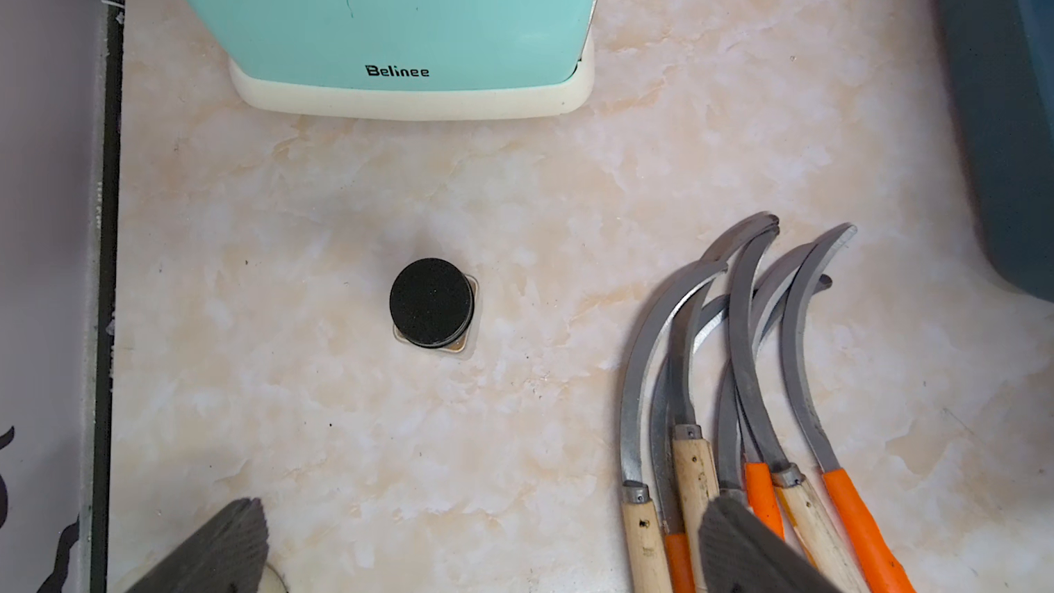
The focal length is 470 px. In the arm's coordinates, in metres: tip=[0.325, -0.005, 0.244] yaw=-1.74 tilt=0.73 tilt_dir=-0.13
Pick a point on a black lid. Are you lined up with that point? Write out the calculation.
Black lid: pixel (432, 288)
Going straight down, the gripper lands at: (489, 436)
Error right in the image ≈ -0.027 m
Error up in the image ≈ 0.074 m
Image right, in the arm's axes = (cos(yaw), sin(yaw)) = (cos(-1.74), sin(-1.74)) = (-0.168, -0.986)
Image up, in the arm's axes = (-sin(yaw), cos(yaw)) = (0.986, -0.168)
Move = error right * image right + error up * image up = -0.027 * (-0.168, -0.986) + 0.074 * (0.986, -0.168) = (0.077, 0.014) m
New position = tip + move = (0.325, -0.005) + (0.077, 0.014) = (0.402, 0.009) m
Length of the move = sqrt(0.077^2 + 0.014^2) = 0.078 m
Lined up (within 0.02 m)? 0.078 >= 0.02, so no
